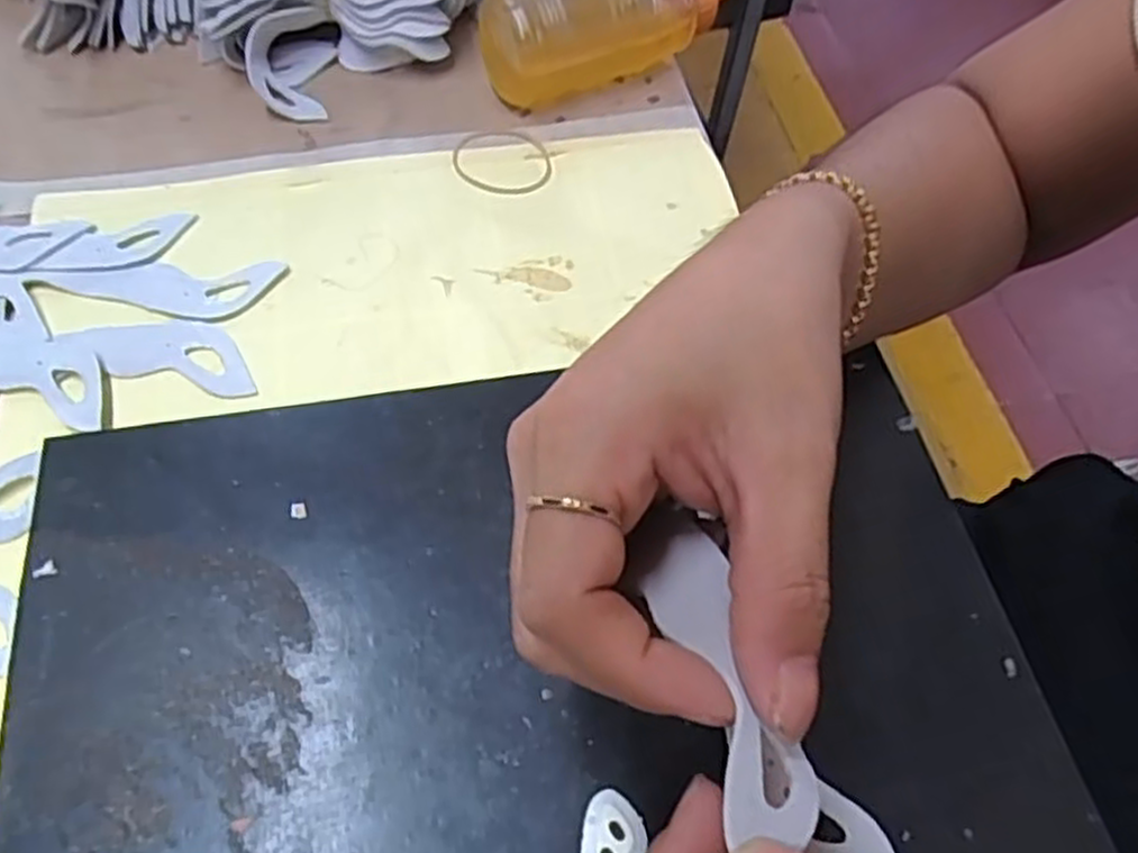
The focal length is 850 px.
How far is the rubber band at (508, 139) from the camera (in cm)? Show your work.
Opposite edges: (451, 162), (552, 162)
Physical size ≈ 4.8 cm
Size in the image = 552 - 451 = 101 px
Distance from the camera = focal length * physical size / size in the image = 850 * 4.8 / 101 = 40.4 cm
